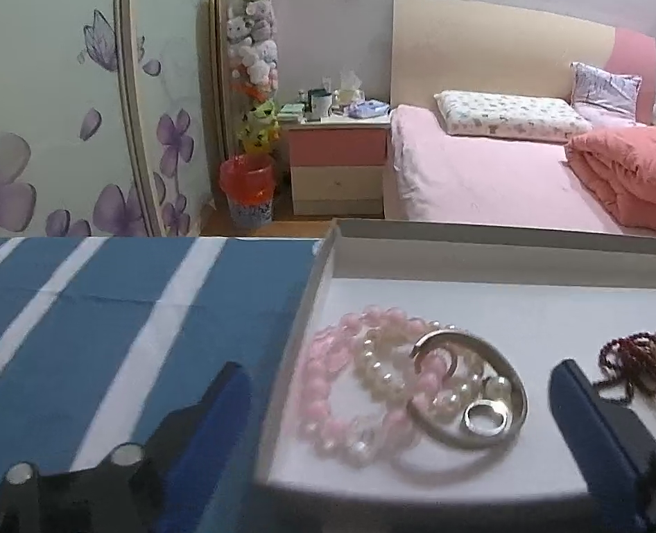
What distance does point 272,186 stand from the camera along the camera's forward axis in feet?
6.281

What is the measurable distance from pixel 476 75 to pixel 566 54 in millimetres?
501

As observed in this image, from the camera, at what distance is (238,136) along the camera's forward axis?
199.9 cm

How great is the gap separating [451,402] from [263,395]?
9.7 centimetres

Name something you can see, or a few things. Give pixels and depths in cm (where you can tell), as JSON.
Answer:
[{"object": "tray", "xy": [542, 256], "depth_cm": 28.9}, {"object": "silver bangle", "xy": [473, 353]}, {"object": "blue cloth", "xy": [57, 332], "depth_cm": 26.5}, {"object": "cream pearl bracelet", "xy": [383, 367]}, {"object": "pale pink bead bracelet", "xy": [327, 394]}]

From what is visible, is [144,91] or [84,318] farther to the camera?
[144,91]

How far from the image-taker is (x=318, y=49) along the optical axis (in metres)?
1.926

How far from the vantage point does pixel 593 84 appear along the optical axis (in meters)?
1.669

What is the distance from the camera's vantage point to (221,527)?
0.507 ft

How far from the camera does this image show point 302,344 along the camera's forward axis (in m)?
0.214

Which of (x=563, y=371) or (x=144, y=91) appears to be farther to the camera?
(x=144, y=91)

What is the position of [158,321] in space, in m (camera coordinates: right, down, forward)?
(-0.117, 0.037, 0.274)

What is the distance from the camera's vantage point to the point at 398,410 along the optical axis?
0.191m

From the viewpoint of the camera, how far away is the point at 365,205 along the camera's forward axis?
1964 millimetres

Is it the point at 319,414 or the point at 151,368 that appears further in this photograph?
the point at 151,368

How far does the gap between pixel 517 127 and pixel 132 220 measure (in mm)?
1524

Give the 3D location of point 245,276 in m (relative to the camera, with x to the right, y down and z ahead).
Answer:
(-0.061, 0.008, 0.314)

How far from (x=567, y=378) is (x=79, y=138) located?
1303 millimetres
